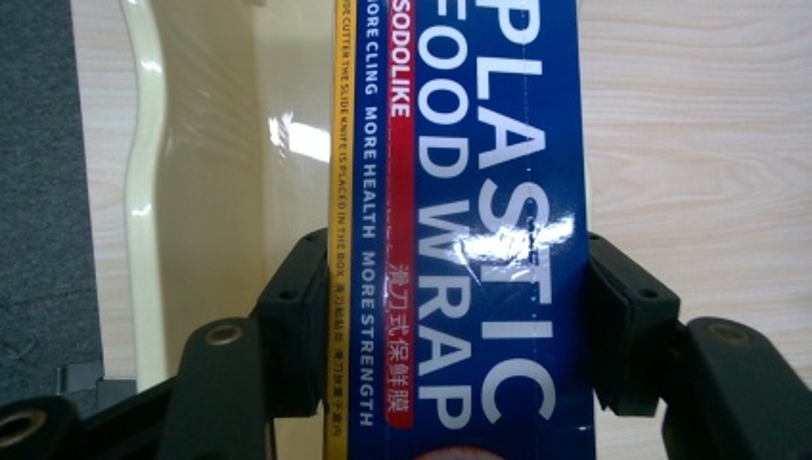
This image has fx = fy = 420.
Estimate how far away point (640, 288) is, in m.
0.077
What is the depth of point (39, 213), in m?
0.877
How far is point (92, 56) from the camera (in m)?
0.274
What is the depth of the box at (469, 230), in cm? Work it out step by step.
Actual size: about 5.5 cm
Edge pixels: (332, 230), (585, 230)
Size in the image = 585 - 332 = 253 px
Distance from the camera = focal length * actual size / size in the image = 420 * 5.5 / 253 = 9.1 cm
